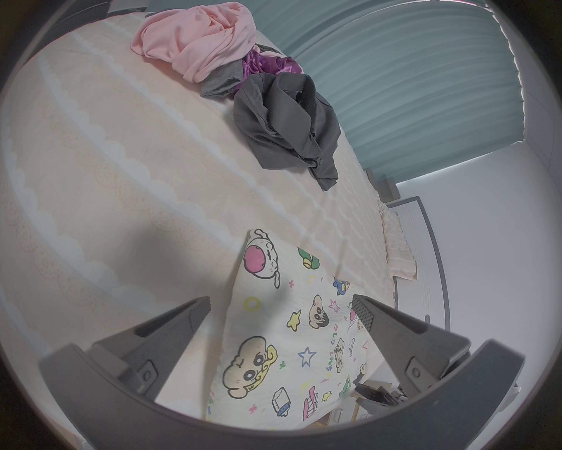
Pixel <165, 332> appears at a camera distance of 4.5cm.
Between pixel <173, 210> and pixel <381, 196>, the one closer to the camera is pixel <173, 210>.
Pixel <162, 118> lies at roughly 10.8cm from the camera.
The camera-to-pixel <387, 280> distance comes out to 81.2cm.
